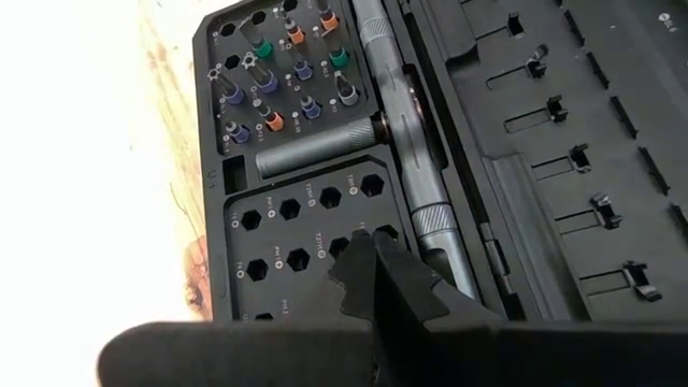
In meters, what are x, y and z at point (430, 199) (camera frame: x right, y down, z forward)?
(0.025, 0.001, 0.102)

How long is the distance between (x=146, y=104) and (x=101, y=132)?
2.7cm

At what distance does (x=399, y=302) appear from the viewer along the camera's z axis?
0.07 m

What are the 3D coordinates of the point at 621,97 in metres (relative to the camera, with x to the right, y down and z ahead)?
(0.081, -0.029, 0.101)

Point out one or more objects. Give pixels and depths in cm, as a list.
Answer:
- metal ratchet handle [414, 140]: 11.0 cm
- short metal bar [316, 146]: 11.6 cm

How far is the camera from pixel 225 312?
0.368 ft

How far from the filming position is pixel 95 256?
0.15m

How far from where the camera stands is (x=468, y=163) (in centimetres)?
10.5

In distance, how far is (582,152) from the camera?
10.1 centimetres

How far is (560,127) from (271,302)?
0.338 ft

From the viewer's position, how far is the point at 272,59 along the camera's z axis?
140 millimetres

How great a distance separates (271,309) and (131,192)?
0.297 ft

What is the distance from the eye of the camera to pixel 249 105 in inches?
5.32

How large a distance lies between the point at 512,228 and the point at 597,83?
53mm

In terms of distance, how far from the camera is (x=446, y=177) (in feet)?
0.35

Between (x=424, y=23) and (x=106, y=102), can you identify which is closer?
(x=424, y=23)

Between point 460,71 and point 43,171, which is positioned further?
point 43,171
